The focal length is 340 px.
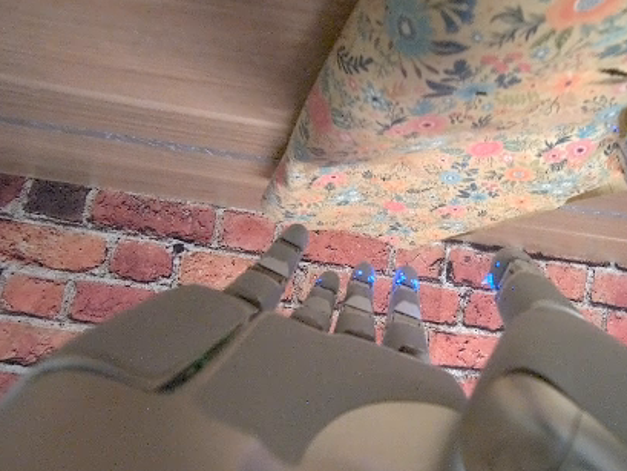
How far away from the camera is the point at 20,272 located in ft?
2.087

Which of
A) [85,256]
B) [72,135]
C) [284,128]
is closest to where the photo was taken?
[284,128]

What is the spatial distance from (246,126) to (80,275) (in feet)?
1.580

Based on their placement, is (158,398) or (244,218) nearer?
(158,398)

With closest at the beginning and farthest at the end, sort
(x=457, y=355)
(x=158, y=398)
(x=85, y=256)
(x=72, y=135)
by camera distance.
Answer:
(x=158, y=398)
(x=72, y=135)
(x=457, y=355)
(x=85, y=256)

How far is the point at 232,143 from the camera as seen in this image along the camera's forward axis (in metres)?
0.324

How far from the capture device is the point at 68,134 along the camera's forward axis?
389 mm

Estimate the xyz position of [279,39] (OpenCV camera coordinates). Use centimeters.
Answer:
(-1.4, -8.6, 17.4)

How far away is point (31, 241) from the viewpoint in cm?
64.1

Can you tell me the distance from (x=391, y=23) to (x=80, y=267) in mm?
644

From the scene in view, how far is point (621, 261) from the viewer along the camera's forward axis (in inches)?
20.00

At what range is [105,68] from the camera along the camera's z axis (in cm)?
24.4

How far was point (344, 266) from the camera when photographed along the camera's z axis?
1.924 feet

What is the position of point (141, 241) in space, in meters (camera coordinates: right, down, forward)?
(-0.266, 0.012, 0.628)

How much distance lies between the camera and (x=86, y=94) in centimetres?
28.9

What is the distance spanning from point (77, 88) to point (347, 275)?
402mm

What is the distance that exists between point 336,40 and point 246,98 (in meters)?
0.093

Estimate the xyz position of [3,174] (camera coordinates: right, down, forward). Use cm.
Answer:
(-46.7, -8.5, 66.0)

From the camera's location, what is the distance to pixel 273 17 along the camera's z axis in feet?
0.533

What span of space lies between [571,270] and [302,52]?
0.621 meters

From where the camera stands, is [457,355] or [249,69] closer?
[249,69]

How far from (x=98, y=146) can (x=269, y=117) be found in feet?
0.784
